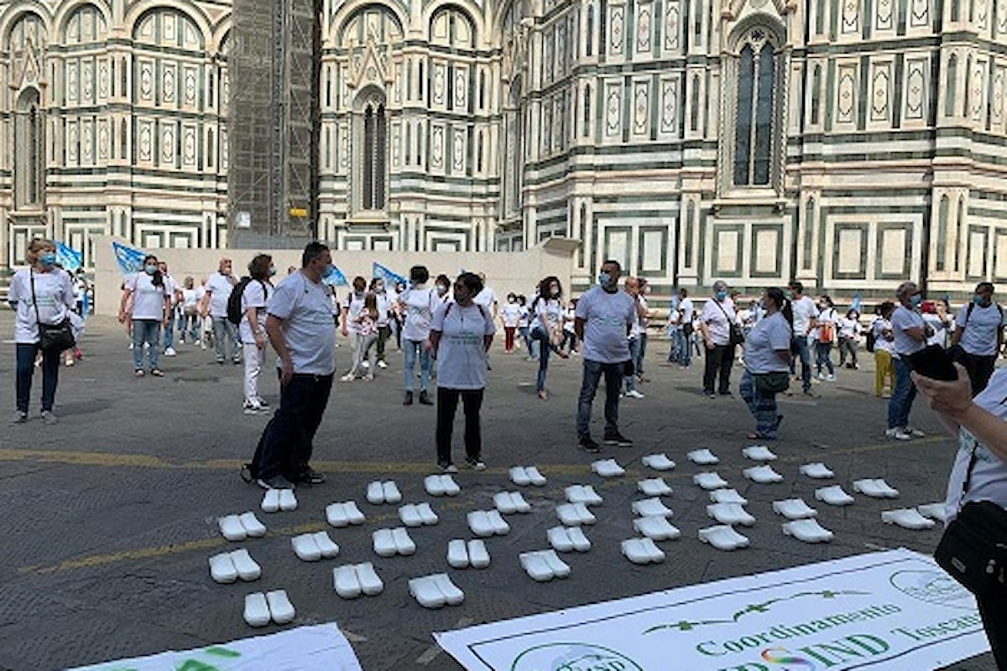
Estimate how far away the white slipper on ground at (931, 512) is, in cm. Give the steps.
Edges: (917, 509), (945, 509)
Physical size ≈ 19.1 cm
Size in the image = 945 − 917 = 28 px
Focal length ≈ 900 px
Depth = focal length × physical size ÷ size in the image = 900 × 19.1 ÷ 28 = 613.9 cm
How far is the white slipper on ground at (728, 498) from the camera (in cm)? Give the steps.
Edges: (709, 496), (746, 499)
Physical size ≈ 26.4 cm
Size in the image = √((746 − 709)² + (499 − 496)²) = 37 px
Depth = focal length × physical size ÷ size in the image = 900 × 26.4 ÷ 37 = 642.2 cm
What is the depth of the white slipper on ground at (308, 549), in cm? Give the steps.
Edges: (300, 534), (312, 562)
Physical size ≈ 16.7 cm
Size in the image = √((312 − 300)² + (562 − 534)²) = 30 px
Depth = focal length × physical size ÷ size in the image = 900 × 16.7 ÷ 30 = 501.0 cm
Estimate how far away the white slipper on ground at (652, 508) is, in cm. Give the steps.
Edges: (631, 508), (671, 510)
Physical size ≈ 26.6 cm
Size in the image = √((671 − 631)² + (510 − 508)²) = 40 px
Depth = focal length × physical size ÷ size in the image = 900 × 26.6 ÷ 40 = 598.5 cm
